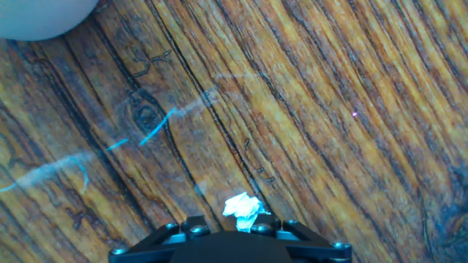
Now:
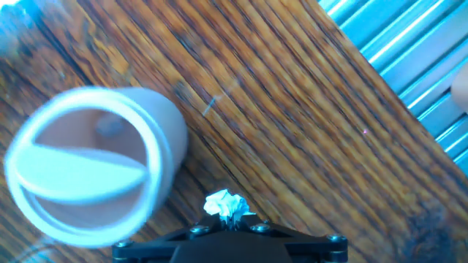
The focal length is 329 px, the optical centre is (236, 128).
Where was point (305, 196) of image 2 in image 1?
[296, 108]
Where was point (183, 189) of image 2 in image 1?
[89, 66]
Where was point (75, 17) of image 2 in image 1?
out of view
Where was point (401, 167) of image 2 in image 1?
[452, 80]
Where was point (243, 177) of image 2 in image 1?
[199, 60]
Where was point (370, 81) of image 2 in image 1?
out of view
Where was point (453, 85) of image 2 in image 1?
out of view
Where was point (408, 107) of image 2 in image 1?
out of view
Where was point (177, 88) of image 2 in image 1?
out of view
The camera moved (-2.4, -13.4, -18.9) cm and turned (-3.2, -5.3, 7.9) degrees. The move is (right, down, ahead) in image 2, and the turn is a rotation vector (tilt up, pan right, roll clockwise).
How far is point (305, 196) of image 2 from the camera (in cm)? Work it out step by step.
In image 1: (296, 108)
Lens distortion: small
With the camera's turn undone = (296, 108) rotated by (3.2, 5.3, -7.9) degrees = (324, 78)
Parallax in y = 78 − 196 = -118 px
Pixels from centre = 78 − 128 = -50 px
Depth = (focal length × move down − pixels from centre × move ahead) / parallax = (329 × (-13.4) − (-50) × (-18.9)) / (-118) = (-4408.6 − 945) / (-118) = -5353.6 / (-118) = 45.4 cm
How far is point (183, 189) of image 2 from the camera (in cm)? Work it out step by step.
In image 1: (89, 66)
Lens distortion: small
With the camera's turn undone = (89, 66) rotated by (3.2, 5.3, -7.9) degrees = (115, 68)
Parallax in y = 68 − 189 = -121 px
Pixels from centre = 68 − 128 = -60 px
Depth = (focal length × move down − pixels from centre × move ahead) / parallax = (329 × (-13.4) − (-60) × (-18.9)) / (-121) = (-4408.6 − 1134) / (-121) = -5542.6 / (-121) = 45.8 cm
